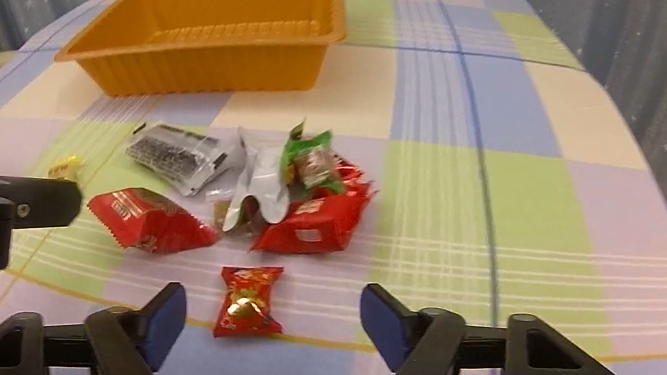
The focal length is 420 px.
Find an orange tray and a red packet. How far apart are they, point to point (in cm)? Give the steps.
Orange tray: at (278, 51), depth ≈ 32.7 cm
Red packet: at (141, 219), depth ≈ 21.2 cm
Gap in the image plane ≈ 14.8 cm
Depth gap = 32.7 - 21.2 = 11.5 cm
Distance = sqrt(gap in the image plane^2 + depth gap^2) = sqrt(14.8^2 + 11.5^2) = 18.7 cm
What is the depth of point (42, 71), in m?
0.483
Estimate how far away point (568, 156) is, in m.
0.274
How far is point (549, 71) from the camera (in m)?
0.370
